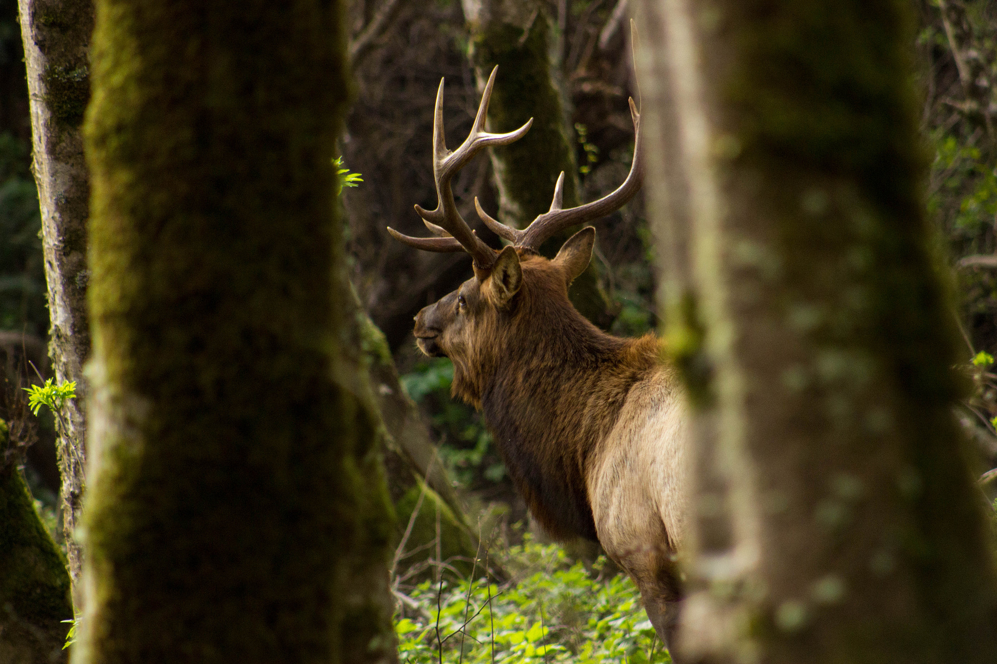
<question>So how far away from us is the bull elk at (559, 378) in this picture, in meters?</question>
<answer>3.470</answer>
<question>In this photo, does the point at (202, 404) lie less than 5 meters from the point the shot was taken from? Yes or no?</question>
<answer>yes</answer>
